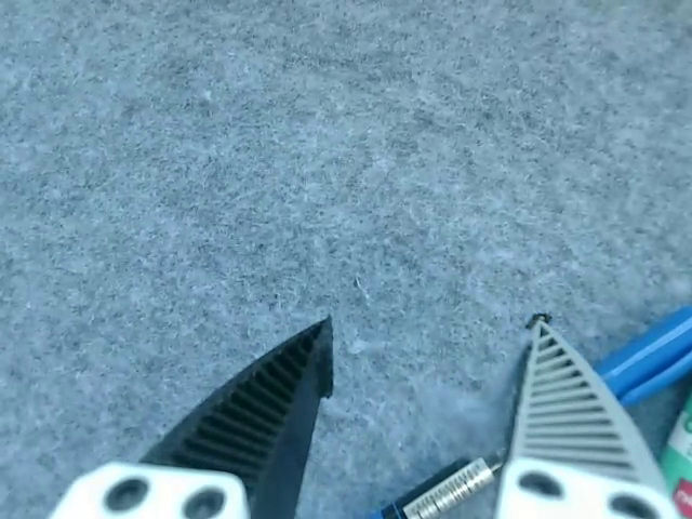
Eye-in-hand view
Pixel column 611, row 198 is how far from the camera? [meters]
I'd estimate 0.171 m.

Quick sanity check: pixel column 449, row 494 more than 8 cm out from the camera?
yes

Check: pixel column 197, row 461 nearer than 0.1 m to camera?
yes

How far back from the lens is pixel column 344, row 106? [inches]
Approximately 7.6 in.

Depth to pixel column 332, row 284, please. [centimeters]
It's about 17.1 cm away.

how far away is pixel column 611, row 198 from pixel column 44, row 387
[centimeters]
About 20.6 cm.

